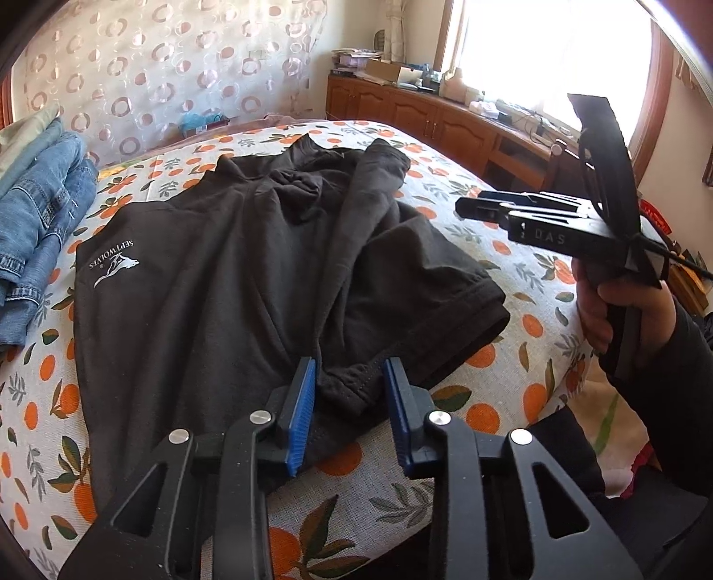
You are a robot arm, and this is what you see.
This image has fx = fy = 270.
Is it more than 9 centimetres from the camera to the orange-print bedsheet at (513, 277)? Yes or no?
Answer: yes
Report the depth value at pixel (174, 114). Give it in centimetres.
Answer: 127.7 centimetres
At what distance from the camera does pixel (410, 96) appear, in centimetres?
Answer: 127.0 centimetres
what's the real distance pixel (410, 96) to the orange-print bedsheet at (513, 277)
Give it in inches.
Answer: 63.1 inches
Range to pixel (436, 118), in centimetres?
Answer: 122.0 centimetres
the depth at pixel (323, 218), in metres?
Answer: 0.199 metres
